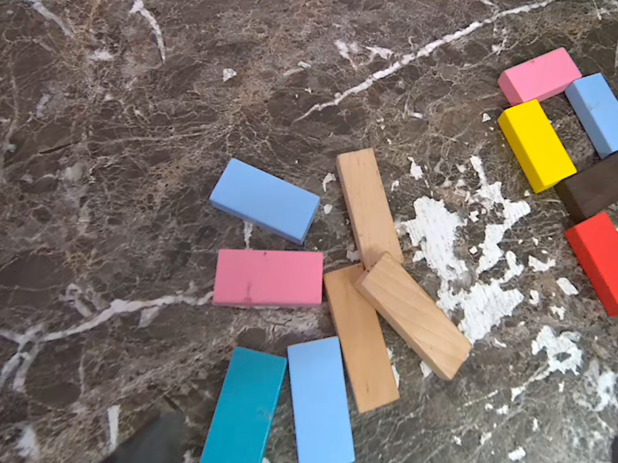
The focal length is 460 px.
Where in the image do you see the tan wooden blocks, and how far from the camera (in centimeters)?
(412, 317), 26.2 centimeters

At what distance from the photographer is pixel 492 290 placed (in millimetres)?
286

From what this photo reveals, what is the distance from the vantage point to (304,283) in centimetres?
27.7

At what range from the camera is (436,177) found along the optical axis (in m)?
0.307

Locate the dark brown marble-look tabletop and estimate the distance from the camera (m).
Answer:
(44, 91), 0.326 m

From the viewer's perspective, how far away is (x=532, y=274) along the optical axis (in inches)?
11.34

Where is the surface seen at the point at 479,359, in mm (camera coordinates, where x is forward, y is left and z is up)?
(276, -107, -74)

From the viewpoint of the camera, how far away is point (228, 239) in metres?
0.300

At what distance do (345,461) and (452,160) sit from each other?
188 millimetres

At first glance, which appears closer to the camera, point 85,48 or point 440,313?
point 440,313

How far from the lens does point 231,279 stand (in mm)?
279

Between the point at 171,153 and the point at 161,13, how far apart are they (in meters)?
0.105

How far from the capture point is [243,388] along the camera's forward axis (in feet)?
0.869

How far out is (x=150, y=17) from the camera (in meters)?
0.341

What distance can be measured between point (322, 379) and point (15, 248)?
0.189 meters

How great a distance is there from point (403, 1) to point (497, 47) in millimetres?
85

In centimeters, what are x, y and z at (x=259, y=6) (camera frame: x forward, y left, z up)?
(34.4, 3.5, 16.1)

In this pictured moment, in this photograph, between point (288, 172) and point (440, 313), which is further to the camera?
point (288, 172)

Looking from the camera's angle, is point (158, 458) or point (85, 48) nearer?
point (158, 458)
